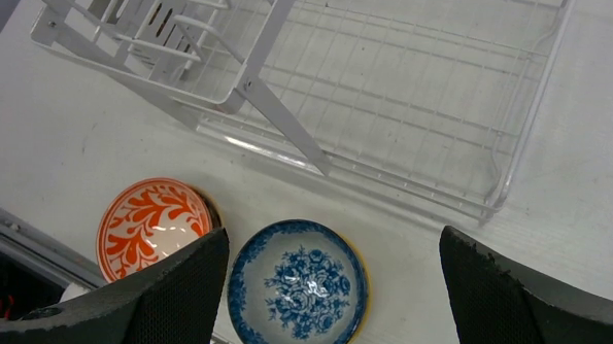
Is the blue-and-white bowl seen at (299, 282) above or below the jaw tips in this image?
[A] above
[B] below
[B] below
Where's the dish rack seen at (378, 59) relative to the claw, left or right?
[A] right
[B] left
[A] right
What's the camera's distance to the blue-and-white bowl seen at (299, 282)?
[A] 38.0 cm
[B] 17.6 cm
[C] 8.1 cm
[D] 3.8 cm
[A] 38.0 cm
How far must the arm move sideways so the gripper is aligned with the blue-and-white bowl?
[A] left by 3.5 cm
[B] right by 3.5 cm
[A] left by 3.5 cm
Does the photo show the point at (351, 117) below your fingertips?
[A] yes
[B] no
[B] no
